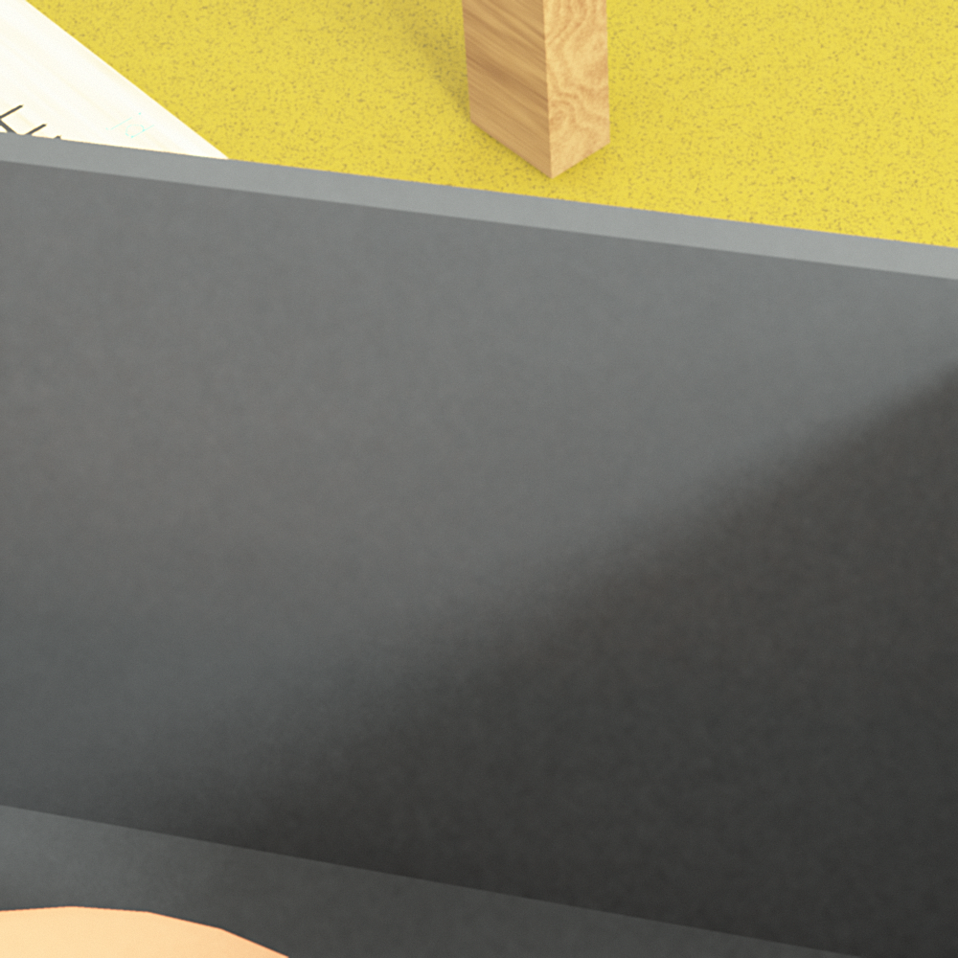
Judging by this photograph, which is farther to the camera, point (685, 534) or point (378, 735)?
point (378, 735)

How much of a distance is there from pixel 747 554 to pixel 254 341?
0.105 m

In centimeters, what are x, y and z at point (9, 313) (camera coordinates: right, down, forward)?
(-9.3, -3.3, 52.8)

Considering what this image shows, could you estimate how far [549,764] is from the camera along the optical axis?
0.596m

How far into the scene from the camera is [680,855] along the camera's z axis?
2.000 feet

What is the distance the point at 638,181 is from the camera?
2022 millimetres

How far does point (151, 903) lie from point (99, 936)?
98 millimetres

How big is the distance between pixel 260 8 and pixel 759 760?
1.695 meters

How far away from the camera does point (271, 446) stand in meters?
0.539

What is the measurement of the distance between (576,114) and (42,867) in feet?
4.621

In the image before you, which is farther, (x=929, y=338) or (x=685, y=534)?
(x=685, y=534)

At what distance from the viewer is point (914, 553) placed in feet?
1.690

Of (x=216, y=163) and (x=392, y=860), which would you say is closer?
(x=216, y=163)

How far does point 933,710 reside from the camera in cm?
54.9

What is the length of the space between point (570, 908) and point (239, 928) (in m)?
0.079

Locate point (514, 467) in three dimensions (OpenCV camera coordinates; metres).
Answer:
(0.007, -0.002, 0.525)

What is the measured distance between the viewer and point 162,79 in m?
2.138

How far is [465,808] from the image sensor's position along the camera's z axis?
2.023 ft

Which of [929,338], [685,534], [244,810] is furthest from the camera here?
[244,810]

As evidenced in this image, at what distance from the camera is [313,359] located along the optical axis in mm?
516

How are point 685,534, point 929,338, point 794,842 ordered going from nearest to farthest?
1. point 929,338
2. point 685,534
3. point 794,842

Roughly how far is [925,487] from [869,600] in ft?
0.119

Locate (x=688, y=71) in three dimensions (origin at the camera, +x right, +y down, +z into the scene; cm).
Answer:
(16.5, -32.1, 210.7)
